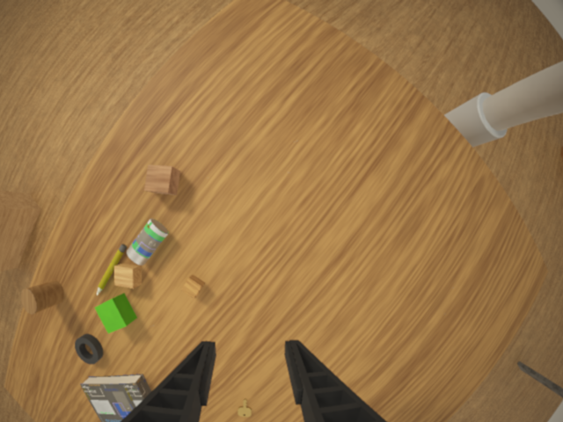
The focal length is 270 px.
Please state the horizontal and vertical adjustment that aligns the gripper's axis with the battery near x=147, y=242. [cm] left by 13.8, up by 0.6
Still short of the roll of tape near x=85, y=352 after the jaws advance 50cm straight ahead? Nope.
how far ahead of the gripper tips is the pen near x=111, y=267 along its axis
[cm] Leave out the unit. 26.5
